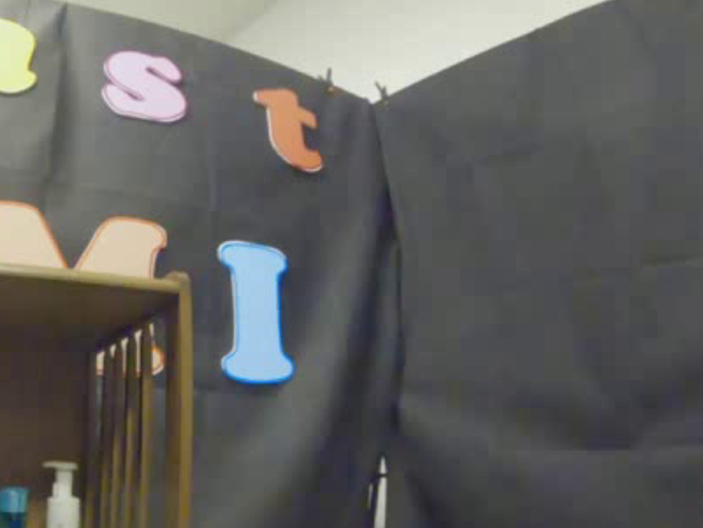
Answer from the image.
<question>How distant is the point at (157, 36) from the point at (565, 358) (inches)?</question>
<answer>That's roughly 44.9 in.</answer>
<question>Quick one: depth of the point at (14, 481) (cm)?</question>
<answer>Close to 61.9 cm.</answer>
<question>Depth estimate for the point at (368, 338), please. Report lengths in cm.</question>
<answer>About 127.1 cm from the camera.</answer>
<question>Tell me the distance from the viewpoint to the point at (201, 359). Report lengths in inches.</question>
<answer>Close to 37.6 in.</answer>
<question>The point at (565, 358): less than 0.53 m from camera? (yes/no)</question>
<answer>no</answer>
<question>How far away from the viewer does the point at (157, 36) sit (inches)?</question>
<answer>47.5 in.</answer>
